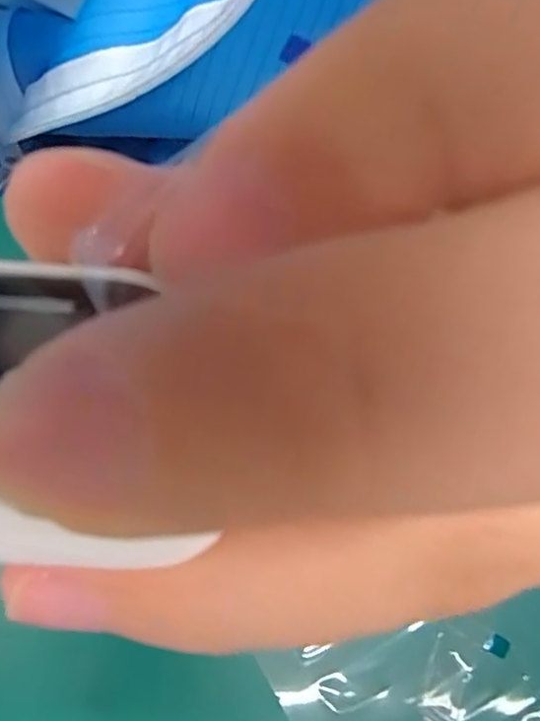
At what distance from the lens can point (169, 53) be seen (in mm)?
166

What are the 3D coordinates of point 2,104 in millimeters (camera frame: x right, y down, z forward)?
(-102, -96, 227)

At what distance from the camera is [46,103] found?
0.20 meters

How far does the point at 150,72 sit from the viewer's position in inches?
6.74

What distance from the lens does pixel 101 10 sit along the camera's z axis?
0.18 metres

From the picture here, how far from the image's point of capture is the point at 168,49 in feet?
0.55

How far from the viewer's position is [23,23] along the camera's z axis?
0.23 meters

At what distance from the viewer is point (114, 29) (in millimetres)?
182

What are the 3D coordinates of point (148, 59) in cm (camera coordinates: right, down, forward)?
(-3.5, -8.4, 17.4)

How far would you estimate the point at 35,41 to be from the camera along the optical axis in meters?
0.23

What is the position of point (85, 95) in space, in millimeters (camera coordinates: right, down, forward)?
(-58, -80, 186)

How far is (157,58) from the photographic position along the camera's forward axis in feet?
0.56
